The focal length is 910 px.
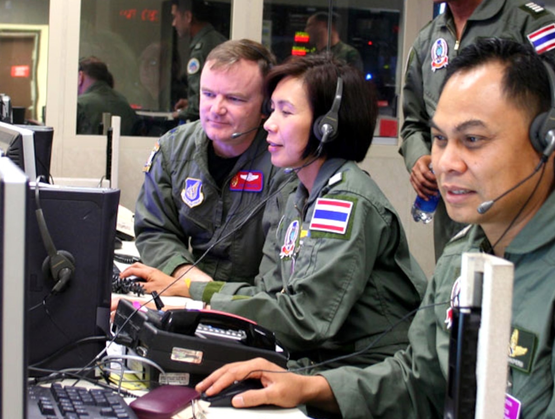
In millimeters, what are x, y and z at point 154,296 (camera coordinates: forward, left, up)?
(1686, 230, -163)

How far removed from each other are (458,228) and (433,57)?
0.58 m

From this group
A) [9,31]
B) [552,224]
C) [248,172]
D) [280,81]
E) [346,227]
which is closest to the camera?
[552,224]

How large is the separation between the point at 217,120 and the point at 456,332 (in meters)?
1.80

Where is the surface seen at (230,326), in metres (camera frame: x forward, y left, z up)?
(1.49, 0.08, -0.19)

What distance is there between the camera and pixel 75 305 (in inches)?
59.1

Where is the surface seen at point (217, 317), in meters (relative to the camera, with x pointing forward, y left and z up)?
(1.49, 0.10, -0.18)

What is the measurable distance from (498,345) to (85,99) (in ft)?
13.8

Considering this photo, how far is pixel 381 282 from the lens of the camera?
70.0 inches

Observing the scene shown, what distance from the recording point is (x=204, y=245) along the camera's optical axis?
2.62 meters

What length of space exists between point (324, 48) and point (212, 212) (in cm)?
275

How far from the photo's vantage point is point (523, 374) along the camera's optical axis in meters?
1.17

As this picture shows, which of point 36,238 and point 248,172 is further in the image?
point 248,172

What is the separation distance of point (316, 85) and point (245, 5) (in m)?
3.04

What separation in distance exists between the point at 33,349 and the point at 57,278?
0.39 ft

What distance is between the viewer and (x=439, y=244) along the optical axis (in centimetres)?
284

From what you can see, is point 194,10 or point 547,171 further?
point 194,10

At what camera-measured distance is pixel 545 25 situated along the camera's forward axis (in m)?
2.73

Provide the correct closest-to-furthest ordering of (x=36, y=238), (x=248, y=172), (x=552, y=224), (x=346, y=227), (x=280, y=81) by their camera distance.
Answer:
(x=552, y=224)
(x=36, y=238)
(x=346, y=227)
(x=280, y=81)
(x=248, y=172)

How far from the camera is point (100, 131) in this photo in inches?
189

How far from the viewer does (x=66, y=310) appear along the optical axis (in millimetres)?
1497

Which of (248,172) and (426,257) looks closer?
(248,172)

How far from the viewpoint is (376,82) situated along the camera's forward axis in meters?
5.24
